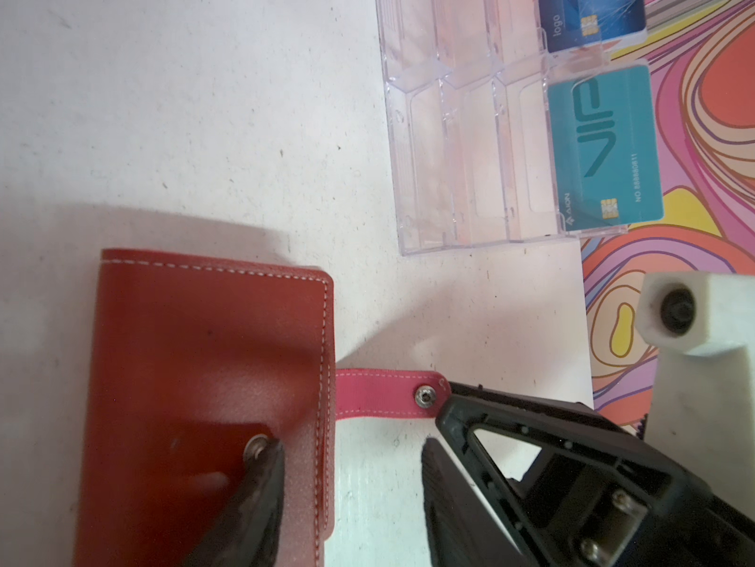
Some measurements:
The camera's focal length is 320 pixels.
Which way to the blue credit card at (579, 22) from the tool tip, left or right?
Right
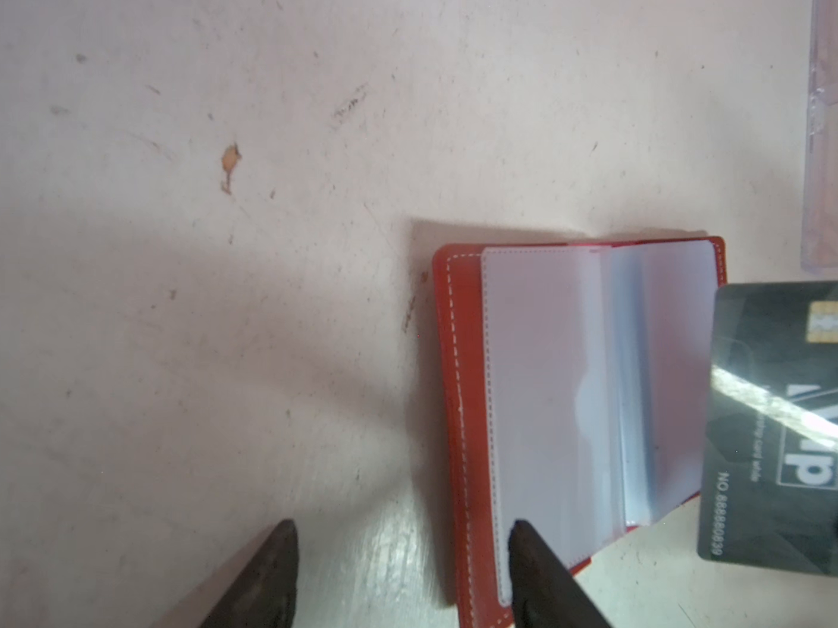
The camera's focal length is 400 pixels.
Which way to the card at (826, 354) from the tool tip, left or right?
Right
